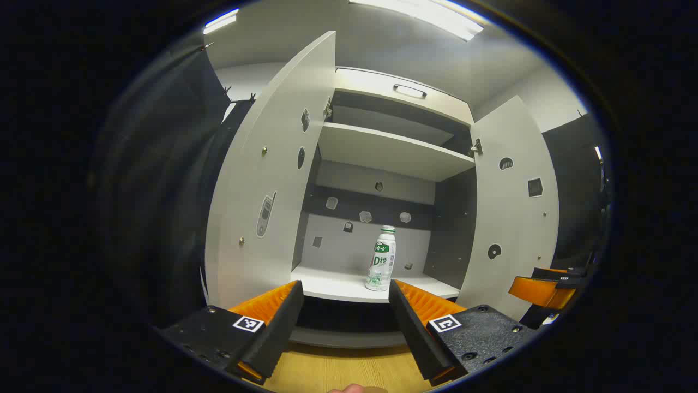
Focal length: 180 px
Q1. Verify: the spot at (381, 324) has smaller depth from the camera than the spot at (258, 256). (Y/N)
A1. N

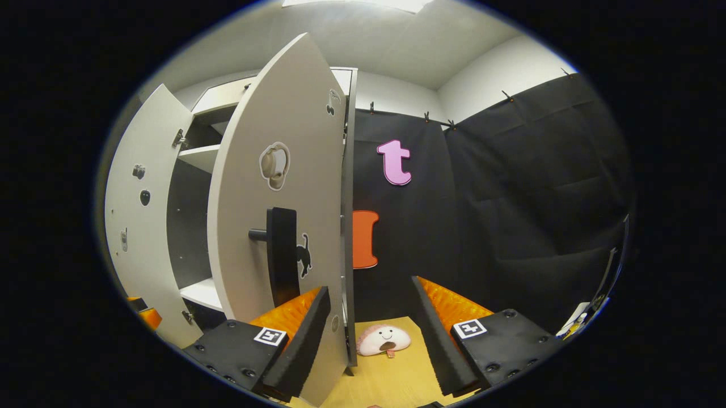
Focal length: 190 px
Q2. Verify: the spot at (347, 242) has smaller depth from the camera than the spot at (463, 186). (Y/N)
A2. Y

